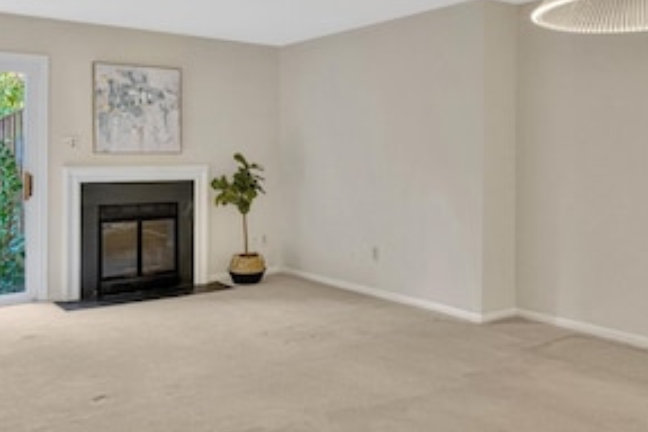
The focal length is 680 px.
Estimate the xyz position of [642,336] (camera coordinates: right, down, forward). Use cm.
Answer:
(209, 78, 438)

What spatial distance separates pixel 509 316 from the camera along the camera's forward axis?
5.18 m

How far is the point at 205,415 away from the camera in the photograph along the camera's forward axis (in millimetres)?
3390

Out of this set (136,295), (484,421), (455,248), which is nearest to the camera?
(484,421)

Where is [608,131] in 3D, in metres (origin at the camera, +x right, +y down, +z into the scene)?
(1.95, -0.58, 4.46)

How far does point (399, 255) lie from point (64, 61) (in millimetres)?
3380

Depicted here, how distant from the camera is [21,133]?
5.97 m

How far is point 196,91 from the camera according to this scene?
6752mm

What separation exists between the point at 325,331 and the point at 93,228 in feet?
8.35

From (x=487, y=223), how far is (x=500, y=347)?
1006 mm

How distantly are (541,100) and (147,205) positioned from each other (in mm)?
3718

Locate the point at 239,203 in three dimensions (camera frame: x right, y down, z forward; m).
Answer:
(-0.81, -0.14, 6.80)

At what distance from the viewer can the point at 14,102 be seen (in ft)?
19.4

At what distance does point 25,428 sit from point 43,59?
3.65m

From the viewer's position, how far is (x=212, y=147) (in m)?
6.89

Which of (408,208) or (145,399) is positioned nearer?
(145,399)

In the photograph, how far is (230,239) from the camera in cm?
707

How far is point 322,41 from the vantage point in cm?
659

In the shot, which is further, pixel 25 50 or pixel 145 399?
pixel 25 50

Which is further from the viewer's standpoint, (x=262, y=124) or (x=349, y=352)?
(x=262, y=124)

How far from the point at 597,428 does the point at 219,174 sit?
15.3 feet

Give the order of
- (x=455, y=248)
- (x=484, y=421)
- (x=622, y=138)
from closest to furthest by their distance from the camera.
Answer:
1. (x=484, y=421)
2. (x=622, y=138)
3. (x=455, y=248)

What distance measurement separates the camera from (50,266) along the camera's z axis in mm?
6123
